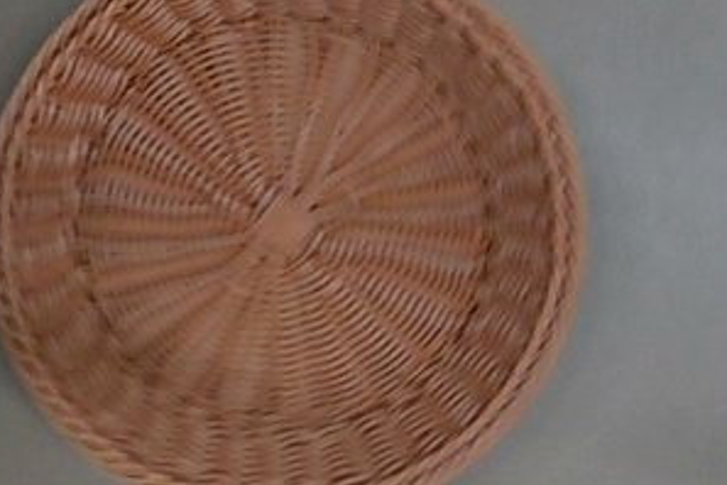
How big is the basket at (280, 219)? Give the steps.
Real span ≈ 29.2 cm
Opposite edges: (73, 17), (496, 440)
Apparent span = sqrt((496 - 73)^2 + (440 - 17)^2) = 598 px
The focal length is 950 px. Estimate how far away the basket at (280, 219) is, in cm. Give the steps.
Depth = focal length * real span / apparent span = 950 * 29.2 / 598 = 46.4 cm
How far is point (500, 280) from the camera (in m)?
0.493
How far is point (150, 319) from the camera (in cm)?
50.8
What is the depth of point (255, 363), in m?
0.512
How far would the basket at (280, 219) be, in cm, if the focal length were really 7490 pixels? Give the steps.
Depth = focal length * real span / apparent span = 7490 * 29.2 / 598 = 365.7 cm
